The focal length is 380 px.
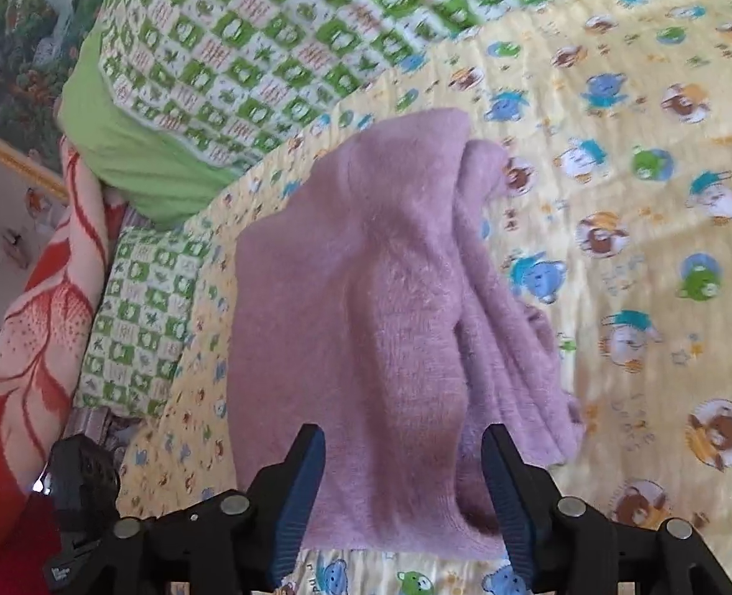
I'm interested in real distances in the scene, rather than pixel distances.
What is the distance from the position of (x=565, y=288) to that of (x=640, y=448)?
0.335ft

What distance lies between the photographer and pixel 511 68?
0.848 ft

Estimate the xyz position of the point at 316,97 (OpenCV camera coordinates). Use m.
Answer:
(-0.066, -0.253, 0.436)

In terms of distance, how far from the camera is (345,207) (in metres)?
0.22

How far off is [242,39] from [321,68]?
0.10 m

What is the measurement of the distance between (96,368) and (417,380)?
25.30 inches

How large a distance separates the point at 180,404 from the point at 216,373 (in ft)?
0.41

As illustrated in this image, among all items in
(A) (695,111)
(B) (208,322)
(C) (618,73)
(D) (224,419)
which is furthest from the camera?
(B) (208,322)

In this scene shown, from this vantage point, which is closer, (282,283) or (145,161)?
(282,283)

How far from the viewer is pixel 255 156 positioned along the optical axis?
539 millimetres

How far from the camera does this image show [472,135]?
26.5cm

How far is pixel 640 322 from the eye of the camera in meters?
0.16

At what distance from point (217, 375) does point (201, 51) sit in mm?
410

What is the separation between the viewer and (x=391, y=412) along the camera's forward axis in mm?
153

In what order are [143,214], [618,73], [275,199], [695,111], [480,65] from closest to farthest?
[695,111] → [618,73] → [480,65] → [275,199] → [143,214]

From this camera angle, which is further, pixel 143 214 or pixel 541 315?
pixel 143 214

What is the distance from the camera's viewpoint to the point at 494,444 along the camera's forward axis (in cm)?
9.8

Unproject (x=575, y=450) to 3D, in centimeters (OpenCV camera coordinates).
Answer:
(9.9, 7.1, 15.1)

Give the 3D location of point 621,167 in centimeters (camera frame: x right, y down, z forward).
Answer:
(15.1, -8.3, 18.4)

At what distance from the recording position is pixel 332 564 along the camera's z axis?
0.21 meters

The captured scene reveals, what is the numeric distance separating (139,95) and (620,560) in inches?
25.06

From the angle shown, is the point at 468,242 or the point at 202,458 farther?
the point at 202,458

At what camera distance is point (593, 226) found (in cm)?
19.5
